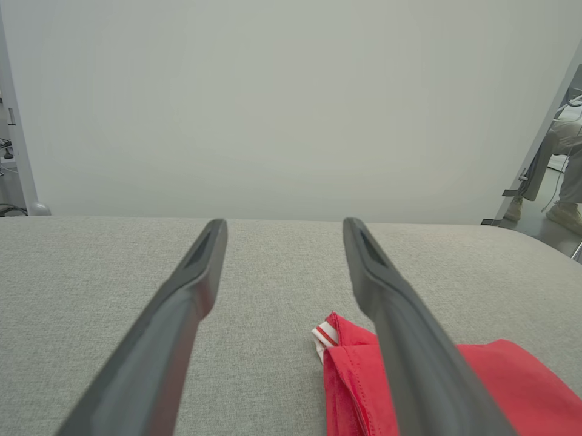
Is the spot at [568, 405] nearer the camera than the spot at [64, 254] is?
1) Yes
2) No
1
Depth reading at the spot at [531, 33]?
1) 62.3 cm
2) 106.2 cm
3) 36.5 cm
1
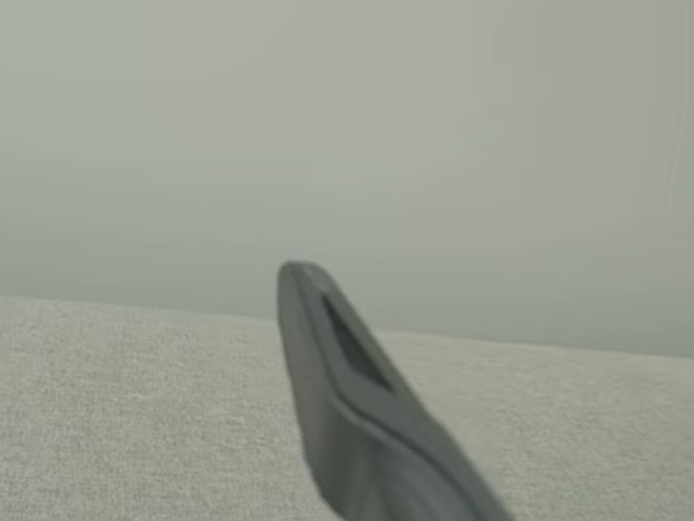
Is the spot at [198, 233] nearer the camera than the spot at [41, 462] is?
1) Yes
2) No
2
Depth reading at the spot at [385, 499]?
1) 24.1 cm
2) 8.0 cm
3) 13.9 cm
2
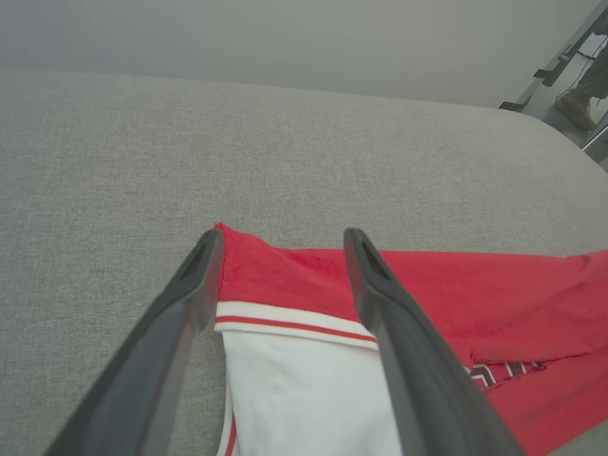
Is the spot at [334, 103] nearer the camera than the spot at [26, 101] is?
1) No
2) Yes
1
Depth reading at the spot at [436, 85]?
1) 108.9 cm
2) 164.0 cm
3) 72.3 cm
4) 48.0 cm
3
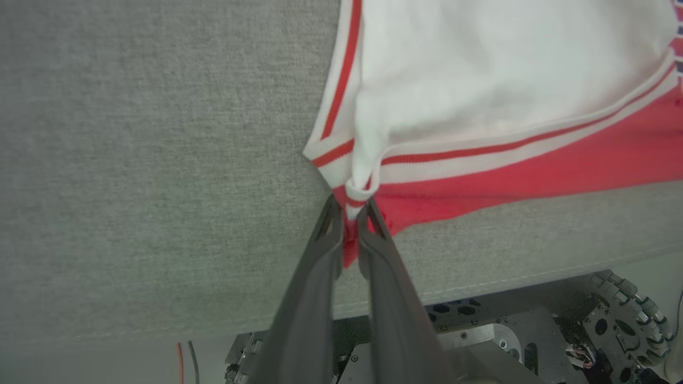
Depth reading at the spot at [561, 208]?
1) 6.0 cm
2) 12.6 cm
2
